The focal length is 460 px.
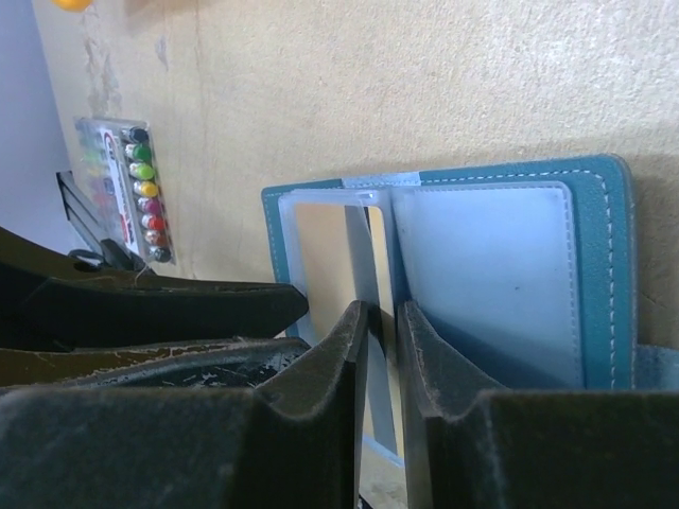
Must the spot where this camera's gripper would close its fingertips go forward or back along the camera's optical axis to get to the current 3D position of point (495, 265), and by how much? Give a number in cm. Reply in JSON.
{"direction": "back", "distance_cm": 3.8}

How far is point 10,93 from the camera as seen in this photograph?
1.786 ft

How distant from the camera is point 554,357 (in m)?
0.103

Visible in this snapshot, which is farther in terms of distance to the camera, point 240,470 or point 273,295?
point 273,295

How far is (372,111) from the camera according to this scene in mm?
147

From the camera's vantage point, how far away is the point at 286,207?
185 millimetres

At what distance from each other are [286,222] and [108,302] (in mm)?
70

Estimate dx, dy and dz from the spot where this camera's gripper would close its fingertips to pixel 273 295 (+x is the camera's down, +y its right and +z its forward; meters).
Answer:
(-0.002, -0.039, 0.033)

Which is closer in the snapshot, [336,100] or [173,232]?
[336,100]

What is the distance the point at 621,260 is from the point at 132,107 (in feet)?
1.094

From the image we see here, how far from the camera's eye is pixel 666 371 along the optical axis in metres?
0.092

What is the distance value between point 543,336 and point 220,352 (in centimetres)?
9.5

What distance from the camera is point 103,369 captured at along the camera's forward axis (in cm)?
13.5

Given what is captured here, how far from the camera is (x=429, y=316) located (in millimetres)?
136

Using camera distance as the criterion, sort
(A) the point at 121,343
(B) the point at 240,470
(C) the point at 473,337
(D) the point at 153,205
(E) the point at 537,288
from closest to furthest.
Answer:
1. (B) the point at 240,470
2. (E) the point at 537,288
3. (C) the point at 473,337
4. (A) the point at 121,343
5. (D) the point at 153,205

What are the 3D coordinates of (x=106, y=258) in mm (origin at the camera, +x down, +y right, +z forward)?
(4, -225, 472)

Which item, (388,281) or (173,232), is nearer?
(388,281)

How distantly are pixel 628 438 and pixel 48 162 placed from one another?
2.247ft

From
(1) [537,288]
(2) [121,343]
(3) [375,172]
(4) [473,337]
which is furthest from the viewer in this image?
(2) [121,343]

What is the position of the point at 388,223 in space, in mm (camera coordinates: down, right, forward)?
(-9, 15, 139)

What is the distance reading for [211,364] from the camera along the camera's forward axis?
145mm

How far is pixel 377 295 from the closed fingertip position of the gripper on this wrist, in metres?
0.005

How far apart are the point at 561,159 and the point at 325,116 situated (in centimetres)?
9.5

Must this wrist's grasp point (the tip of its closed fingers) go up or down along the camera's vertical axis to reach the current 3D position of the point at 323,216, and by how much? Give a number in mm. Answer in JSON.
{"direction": "up", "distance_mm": 31}

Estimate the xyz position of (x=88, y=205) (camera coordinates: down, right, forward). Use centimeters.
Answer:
(-5.5, -27.9, 54.6)

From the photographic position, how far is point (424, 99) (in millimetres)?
129

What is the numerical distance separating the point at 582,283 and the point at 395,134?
2.90 inches
